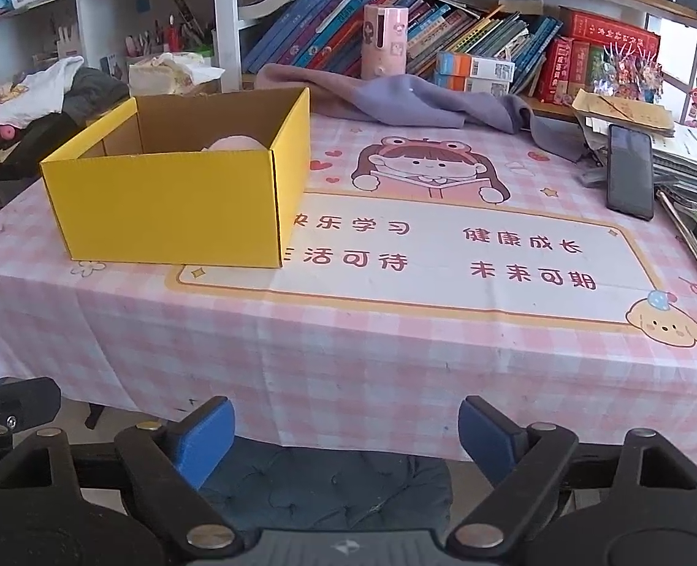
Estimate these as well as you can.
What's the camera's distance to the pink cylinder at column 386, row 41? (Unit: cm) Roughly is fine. 74 cm
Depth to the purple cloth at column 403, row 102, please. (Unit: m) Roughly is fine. 0.72 m
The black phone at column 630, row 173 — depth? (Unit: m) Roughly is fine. 0.56 m
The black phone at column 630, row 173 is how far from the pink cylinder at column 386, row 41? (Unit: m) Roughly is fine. 0.47 m
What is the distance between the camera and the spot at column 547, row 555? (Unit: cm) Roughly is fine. 5 cm
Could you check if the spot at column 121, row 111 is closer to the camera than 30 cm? no
